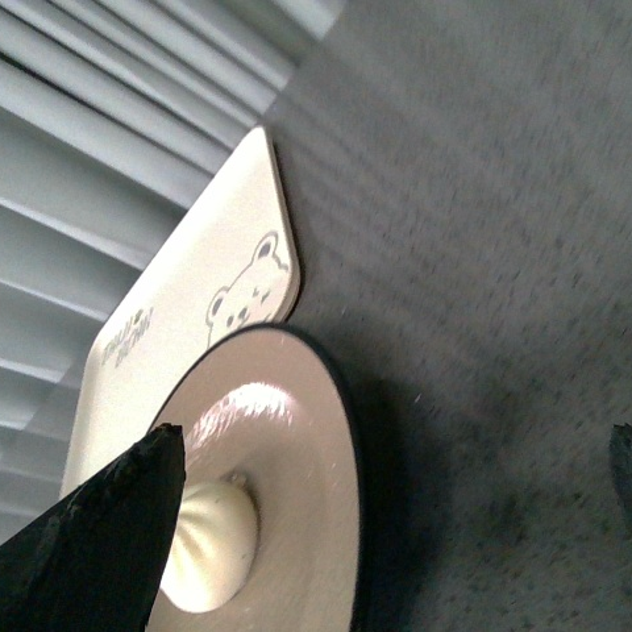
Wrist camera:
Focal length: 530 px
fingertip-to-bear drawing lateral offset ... Left: 8 centimeters.
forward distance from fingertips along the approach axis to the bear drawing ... 27 centimeters.
